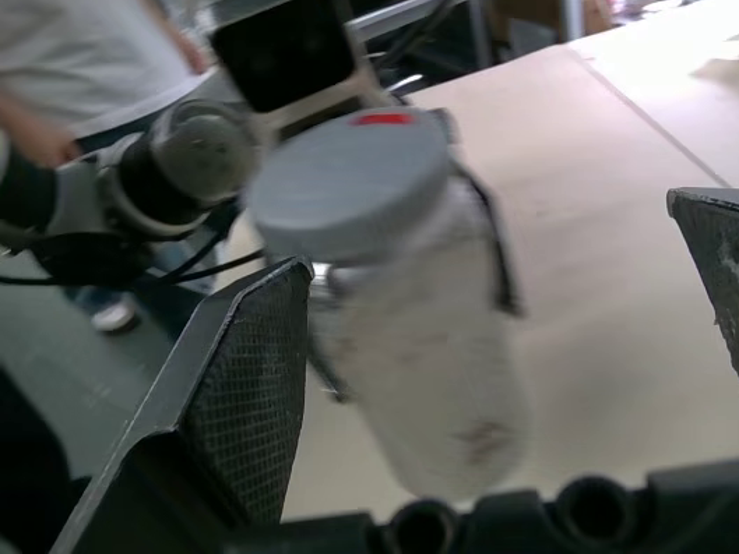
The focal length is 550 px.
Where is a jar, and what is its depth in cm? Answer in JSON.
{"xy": [412, 343], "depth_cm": 12.9}
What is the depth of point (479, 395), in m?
0.150
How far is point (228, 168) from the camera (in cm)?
28.1
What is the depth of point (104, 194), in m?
0.305
